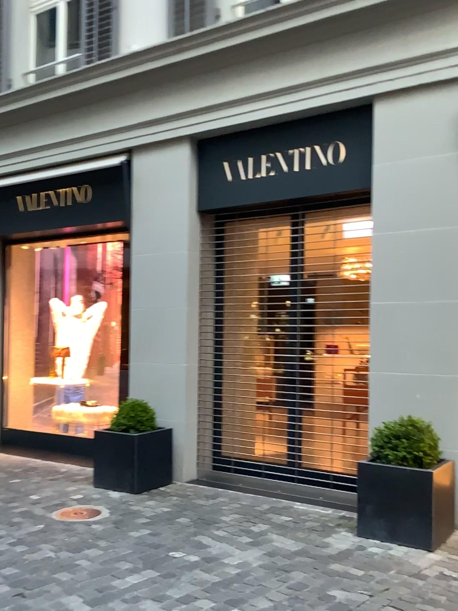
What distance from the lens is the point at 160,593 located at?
332 cm

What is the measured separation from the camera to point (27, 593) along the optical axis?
329 centimetres

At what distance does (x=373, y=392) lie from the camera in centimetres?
498

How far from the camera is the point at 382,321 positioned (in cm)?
493

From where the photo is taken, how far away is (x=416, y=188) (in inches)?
191

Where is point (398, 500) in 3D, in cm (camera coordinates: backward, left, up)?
(-422, -109, -126)

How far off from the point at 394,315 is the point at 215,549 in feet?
6.98

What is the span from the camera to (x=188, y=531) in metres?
4.41

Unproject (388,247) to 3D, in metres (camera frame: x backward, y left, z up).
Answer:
(-4.94, -1.18, 0.43)

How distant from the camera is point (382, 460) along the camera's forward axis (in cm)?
433

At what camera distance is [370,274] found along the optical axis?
5022 millimetres

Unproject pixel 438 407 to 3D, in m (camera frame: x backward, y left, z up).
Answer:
(-4.71, -1.49, -0.73)

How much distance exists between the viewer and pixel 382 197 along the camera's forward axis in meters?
4.98
